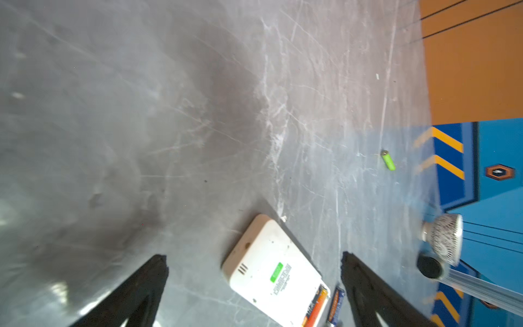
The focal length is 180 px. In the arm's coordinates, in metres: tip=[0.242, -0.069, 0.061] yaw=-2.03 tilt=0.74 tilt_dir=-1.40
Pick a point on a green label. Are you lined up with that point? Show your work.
Green label: pixel (275, 272)
Where the gripper would land if it went straight down: (211, 230)
Offset right in the picture ≈ 0.048 m
Offset up in the picture ≈ -0.039 m
Picture right, in the arm's axes = (cos(yaw), sin(yaw)) = (cos(-2.03), sin(-2.03)) = (-0.443, -0.896)
Picture up, in the arm's axes = (-sin(yaw), cos(yaw)) = (0.896, -0.443)
Move = offset right × picture right + offset up × picture up = 0.048 × (-0.443, -0.896) + (-0.039) × (0.896, -0.443) = (-0.056, -0.026) m
Goal = tip + move = (0.242, -0.069) + (-0.056, -0.026) = (0.186, -0.095) m
Length of the move = √((-0.056)² + (-0.026)²) = 0.062 m
Lined up (within 0.02 m)? 0.062 ≥ 0.02, so no
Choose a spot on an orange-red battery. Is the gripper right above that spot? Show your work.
Orange-red battery: pixel (317, 304)
Where the gripper would land if it went straight down: (211, 230)
Offset right in the picture ≈ 0.111 m
Offset up in the picture ≈ -0.098 m
Picture right, in the arm's axes = (cos(yaw), sin(yaw)) = (cos(-2.03), sin(-2.03)) = (-0.443, -0.896)
Picture up, in the arm's axes = (-sin(yaw), cos(yaw)) = (0.896, -0.443)
Move = offset right × picture right + offset up × picture up = 0.111 × (-0.443, -0.896) + (-0.098) × (0.896, -0.443) = (-0.137, -0.056) m
Goal = tip + move = (0.242, -0.069) + (-0.137, -0.056) = (0.105, -0.125) m
Length of the move = √((-0.137)² + (-0.056)²) = 0.148 m
Lined up (within 0.02 m)? 0.148 ≥ 0.02, so no
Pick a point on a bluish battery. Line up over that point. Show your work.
Bluish battery: pixel (337, 303)
Where the gripper would land if it went straight down: (211, 230)
Offset right in the picture ≈ 0.164 m
Offset up in the picture ≈ -0.126 m
Picture right, in the arm's axes = (cos(yaw), sin(yaw)) = (cos(-2.03), sin(-2.03)) = (-0.443, -0.896)
Picture up, in the arm's axes = (-sin(yaw), cos(yaw)) = (0.896, -0.443)
Move = offset right × picture right + offset up × picture up = 0.164 × (-0.443, -0.896) + (-0.126) × (0.896, -0.443) = (-0.186, -0.091) m
Goal = tip + move = (0.242, -0.069) + (-0.186, -0.091) = (0.056, -0.160) m
Length of the move = √((-0.186)² + (-0.091)²) = 0.207 m
Already lined up (within 0.02 m)? 0.207 ≥ 0.02, so no
